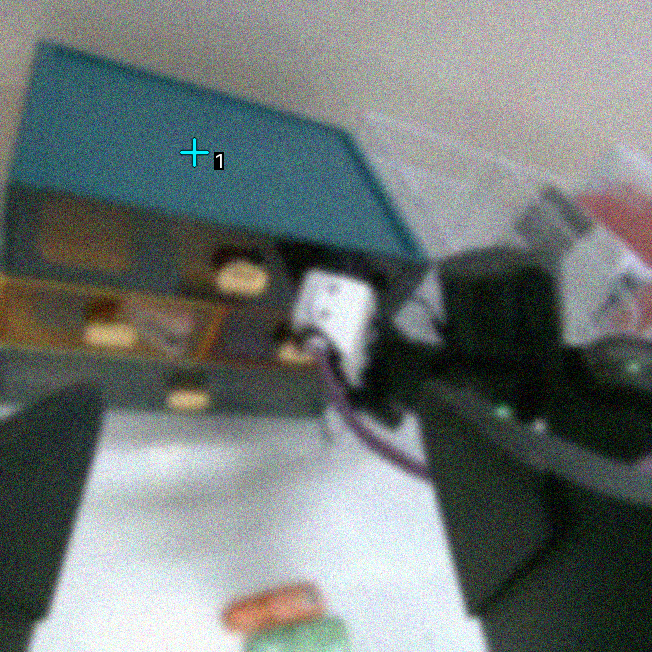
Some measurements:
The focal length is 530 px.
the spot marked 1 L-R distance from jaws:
left by 60 millimeters
